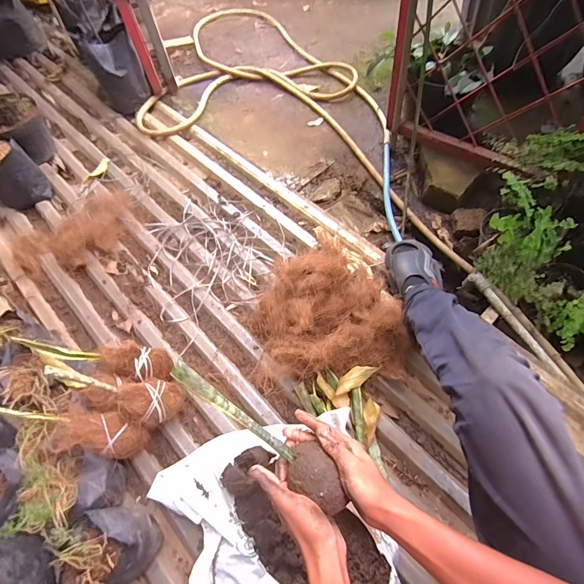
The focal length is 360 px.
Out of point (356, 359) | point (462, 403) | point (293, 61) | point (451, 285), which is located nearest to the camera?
point (462, 403)

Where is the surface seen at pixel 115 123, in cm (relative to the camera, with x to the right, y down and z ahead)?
(-65.1, -62.2, 151.1)

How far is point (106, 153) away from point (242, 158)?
49.5 cm

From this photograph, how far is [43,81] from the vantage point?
1.75m

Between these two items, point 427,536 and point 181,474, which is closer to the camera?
point 427,536

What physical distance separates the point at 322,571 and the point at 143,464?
1.769 feet

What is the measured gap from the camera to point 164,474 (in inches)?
27.29

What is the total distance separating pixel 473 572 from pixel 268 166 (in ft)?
3.93

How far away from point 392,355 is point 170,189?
35.70 inches

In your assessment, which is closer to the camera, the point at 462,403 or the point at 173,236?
the point at 462,403

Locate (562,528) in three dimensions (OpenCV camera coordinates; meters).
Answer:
(0.279, 0.244, 0.325)

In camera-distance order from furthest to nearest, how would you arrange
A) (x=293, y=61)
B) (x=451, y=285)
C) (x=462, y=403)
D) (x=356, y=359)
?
1. (x=293, y=61)
2. (x=451, y=285)
3. (x=356, y=359)
4. (x=462, y=403)

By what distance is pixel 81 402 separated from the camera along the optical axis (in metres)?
0.74

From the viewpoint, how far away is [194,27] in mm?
1968

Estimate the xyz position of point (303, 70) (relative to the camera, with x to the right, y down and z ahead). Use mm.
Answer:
(63, -906, 1603)

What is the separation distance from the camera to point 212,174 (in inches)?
50.80

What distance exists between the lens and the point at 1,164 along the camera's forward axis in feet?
3.89

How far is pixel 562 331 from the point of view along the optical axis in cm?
72.9

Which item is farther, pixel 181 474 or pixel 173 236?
pixel 173 236

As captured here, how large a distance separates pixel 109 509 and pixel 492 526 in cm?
61.2

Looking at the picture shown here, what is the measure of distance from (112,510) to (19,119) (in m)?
1.27

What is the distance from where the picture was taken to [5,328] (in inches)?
34.34

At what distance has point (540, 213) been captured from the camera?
0.80 meters
